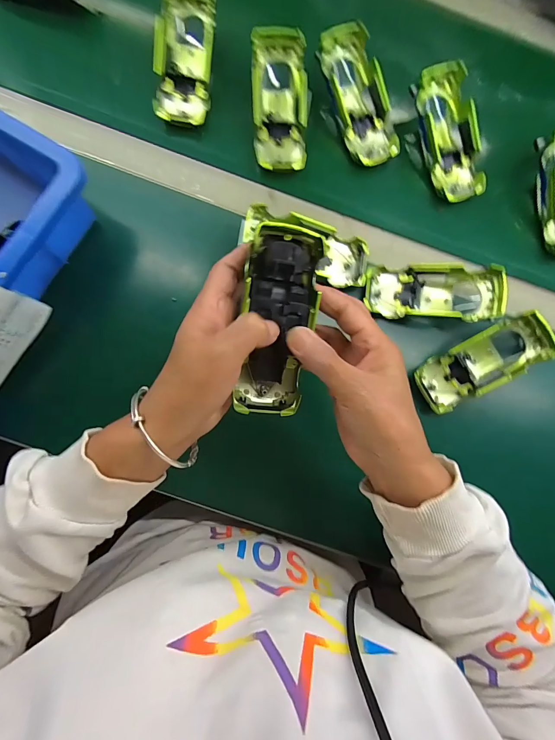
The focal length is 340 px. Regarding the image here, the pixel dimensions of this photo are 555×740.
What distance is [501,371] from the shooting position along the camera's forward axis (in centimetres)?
36.0

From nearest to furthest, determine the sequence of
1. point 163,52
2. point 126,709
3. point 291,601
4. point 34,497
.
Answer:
point 126,709
point 34,497
point 291,601
point 163,52

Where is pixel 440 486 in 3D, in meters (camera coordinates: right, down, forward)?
(0.109, 0.078, 0.231)

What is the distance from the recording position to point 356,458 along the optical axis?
0.849 ft

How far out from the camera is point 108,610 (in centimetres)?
20.8

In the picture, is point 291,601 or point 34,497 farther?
point 291,601

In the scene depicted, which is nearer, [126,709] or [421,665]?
[126,709]

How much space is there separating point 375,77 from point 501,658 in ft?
1.776

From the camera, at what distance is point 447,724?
194 mm

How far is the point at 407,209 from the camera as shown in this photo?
0.411m

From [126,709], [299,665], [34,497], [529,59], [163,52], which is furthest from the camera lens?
[529,59]

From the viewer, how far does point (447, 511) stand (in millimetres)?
231

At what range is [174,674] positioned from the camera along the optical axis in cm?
18.0

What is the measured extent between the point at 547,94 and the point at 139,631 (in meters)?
0.764

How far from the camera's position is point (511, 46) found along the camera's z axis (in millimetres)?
466

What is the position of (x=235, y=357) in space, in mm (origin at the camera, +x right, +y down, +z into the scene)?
(-26, -8, 211)

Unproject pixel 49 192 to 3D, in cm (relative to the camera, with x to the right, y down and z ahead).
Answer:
(-18.6, -14.5, 28.2)

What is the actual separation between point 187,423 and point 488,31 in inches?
25.37

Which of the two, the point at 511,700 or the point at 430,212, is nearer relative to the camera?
the point at 511,700

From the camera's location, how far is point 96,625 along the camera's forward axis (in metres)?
0.196

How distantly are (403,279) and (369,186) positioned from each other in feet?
0.434

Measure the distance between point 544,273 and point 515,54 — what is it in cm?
32.2

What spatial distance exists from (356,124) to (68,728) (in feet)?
1.765
